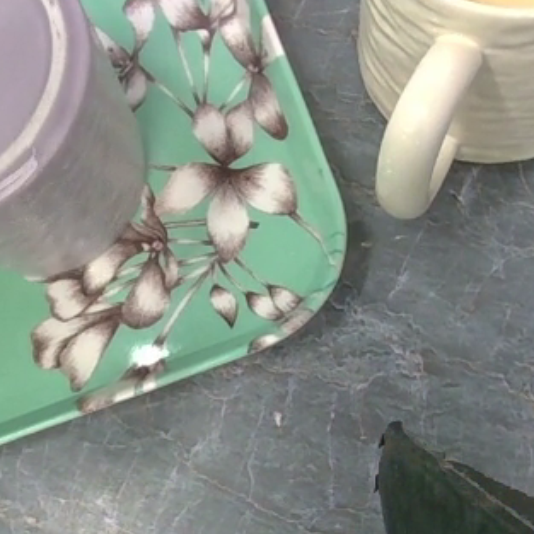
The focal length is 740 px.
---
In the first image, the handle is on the right.
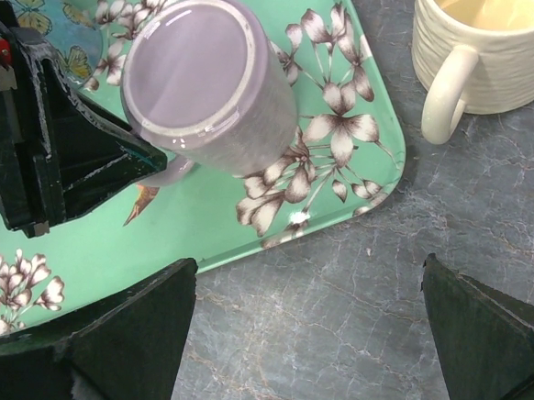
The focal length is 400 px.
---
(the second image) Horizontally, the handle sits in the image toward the right.
